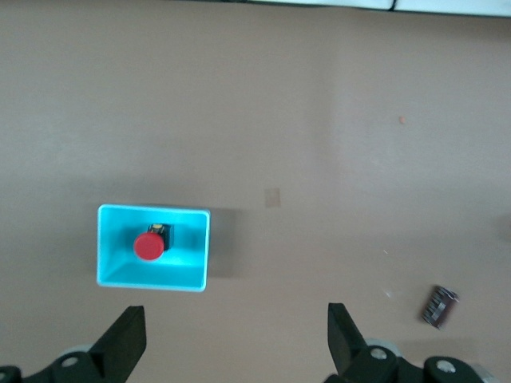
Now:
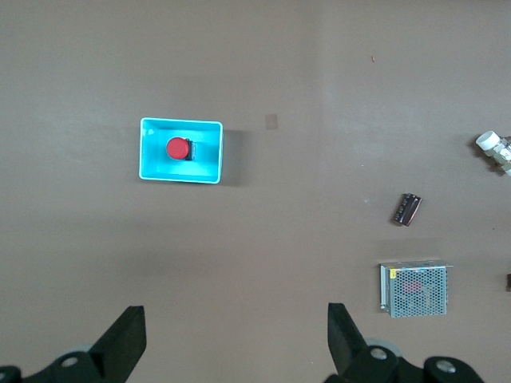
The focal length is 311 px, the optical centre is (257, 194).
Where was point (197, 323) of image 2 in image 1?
out of view
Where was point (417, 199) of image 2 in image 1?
[452, 295]
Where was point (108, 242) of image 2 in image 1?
[62, 348]
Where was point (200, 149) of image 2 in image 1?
[180, 232]
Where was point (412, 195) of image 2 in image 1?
[445, 291]
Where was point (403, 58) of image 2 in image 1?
[439, 120]
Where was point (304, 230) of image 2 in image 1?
[312, 331]
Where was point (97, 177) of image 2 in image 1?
[45, 267]
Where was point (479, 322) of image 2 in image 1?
out of view
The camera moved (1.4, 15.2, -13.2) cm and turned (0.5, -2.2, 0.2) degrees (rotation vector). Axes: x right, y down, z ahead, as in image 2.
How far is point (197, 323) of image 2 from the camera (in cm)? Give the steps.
Same point in image 1: out of view, so can't triangulate
Depth ≈ 64.0 cm
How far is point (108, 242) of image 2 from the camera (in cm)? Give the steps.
Same point in image 1: (62, 348)
Lens distortion: small
Corrected for the turn = (62, 348) rotated by (-0.5, 2.2, -0.2) degrees = (78, 348)
Disparity in y = 348 - 242 = 106 px
Pixels from centre = 348 - 194 = 154 px
Depth = (focal length × move down - pixels from centre × move ahead) / disparity = (311 × 15.2 - 154 × (-13.2)) / 106 = (4727.2 - (-2032.8)) / 106 = 6760 / 106 = 63.8 cm
